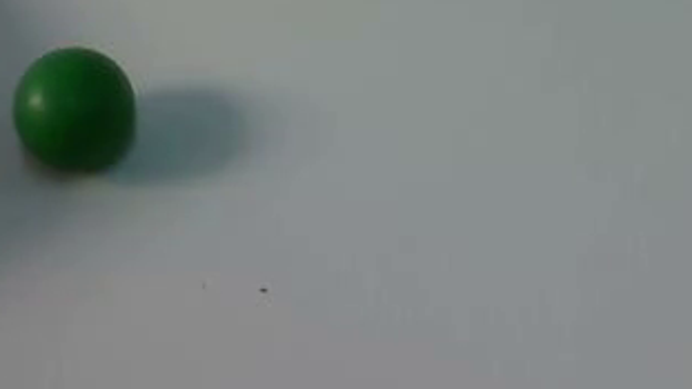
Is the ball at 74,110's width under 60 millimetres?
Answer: Yes.
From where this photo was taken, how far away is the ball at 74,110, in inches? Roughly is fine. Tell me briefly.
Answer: The depth of the ball at 74,110 is 19 inches.
